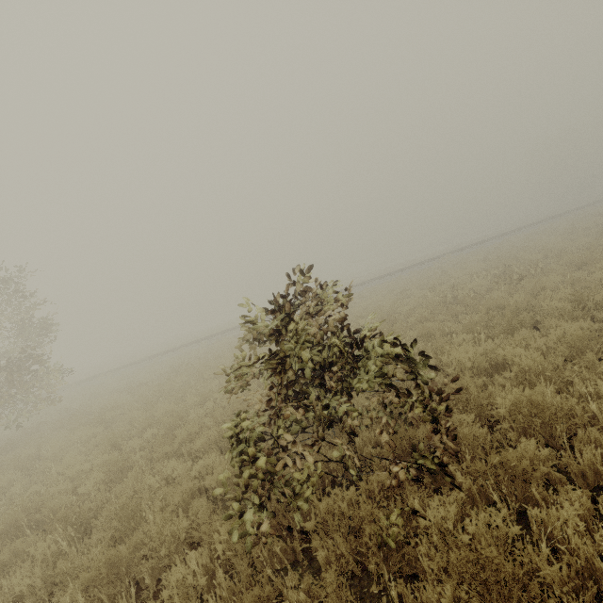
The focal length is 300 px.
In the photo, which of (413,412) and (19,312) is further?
(19,312)

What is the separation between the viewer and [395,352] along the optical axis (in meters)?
3.38

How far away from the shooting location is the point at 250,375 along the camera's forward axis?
387cm

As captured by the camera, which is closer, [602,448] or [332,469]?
[602,448]

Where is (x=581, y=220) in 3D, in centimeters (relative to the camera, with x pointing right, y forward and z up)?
(2176, 2341, 625)

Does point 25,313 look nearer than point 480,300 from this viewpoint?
No

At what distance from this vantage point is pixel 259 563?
3459mm

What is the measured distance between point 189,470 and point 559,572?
5.56 m

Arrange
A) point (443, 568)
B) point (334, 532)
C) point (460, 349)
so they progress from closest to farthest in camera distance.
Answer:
point (443, 568)
point (334, 532)
point (460, 349)

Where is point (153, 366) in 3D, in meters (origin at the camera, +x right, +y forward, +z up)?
(-10.71, 21.75, -4.66)

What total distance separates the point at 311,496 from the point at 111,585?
2.66 meters

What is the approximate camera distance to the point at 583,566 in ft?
7.86

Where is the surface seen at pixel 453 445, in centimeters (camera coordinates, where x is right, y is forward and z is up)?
(188, 373, -178)

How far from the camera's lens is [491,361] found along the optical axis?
6055mm

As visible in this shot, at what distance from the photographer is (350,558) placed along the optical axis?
2887 mm

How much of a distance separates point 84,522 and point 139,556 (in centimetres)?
223

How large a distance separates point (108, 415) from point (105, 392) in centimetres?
859

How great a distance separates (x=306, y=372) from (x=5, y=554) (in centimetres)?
586

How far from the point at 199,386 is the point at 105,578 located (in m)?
9.02

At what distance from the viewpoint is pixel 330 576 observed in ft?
9.00

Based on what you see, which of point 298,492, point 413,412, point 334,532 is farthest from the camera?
point 413,412

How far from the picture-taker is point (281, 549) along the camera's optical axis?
347 cm
